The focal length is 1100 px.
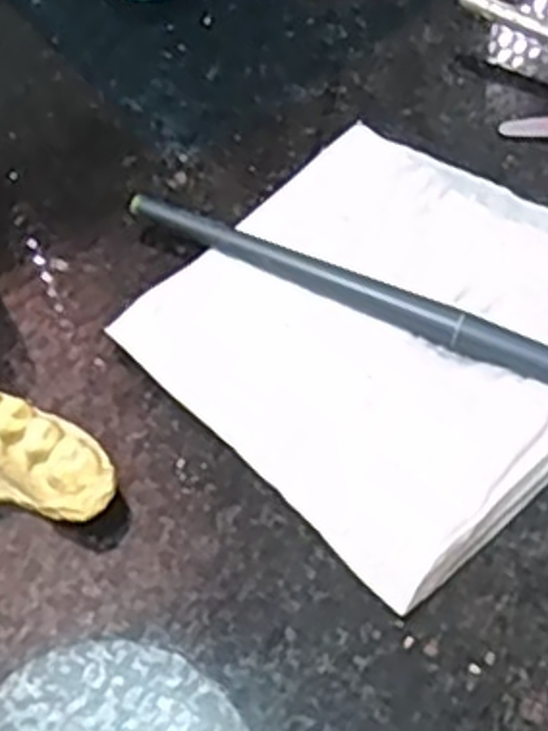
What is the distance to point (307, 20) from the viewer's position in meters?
0.304

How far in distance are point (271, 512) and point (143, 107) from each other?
0.122 m

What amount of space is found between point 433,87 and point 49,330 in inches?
4.69

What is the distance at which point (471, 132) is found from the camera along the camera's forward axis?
0.277 m

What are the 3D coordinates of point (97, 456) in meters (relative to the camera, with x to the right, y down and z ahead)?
(-0.035, 0.018, 0.224)

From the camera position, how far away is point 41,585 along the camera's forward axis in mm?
225

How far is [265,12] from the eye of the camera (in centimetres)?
30.7

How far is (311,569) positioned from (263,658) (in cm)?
1.9

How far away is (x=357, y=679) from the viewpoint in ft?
0.694

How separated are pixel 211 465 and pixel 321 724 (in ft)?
0.184

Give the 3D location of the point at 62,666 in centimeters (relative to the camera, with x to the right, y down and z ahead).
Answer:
(-4.0, 5.7, 21.7)

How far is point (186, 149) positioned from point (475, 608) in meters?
0.135

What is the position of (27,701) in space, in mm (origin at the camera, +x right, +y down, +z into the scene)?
(-46, 62, 214)

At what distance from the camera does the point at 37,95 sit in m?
0.296

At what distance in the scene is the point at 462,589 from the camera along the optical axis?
0.717ft

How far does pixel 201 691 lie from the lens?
21.3 cm

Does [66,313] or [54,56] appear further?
[54,56]

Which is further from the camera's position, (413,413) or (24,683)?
(413,413)

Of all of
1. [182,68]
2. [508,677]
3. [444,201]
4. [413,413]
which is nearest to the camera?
[508,677]

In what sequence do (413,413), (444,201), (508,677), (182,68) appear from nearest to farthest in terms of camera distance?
(508,677)
(413,413)
(444,201)
(182,68)

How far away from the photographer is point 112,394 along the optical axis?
0.247m

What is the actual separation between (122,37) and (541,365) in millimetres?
155
